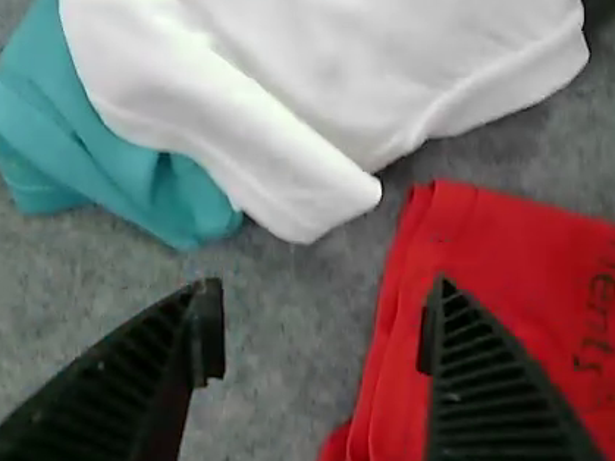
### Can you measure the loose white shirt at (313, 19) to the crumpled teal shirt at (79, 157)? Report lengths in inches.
3.9 in or so.

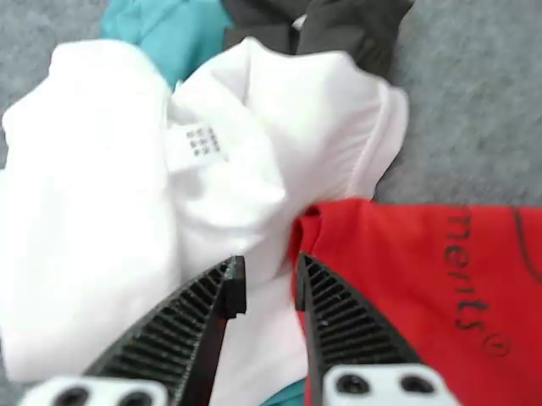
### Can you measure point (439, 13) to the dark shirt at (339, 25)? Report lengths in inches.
3.8 in or so.

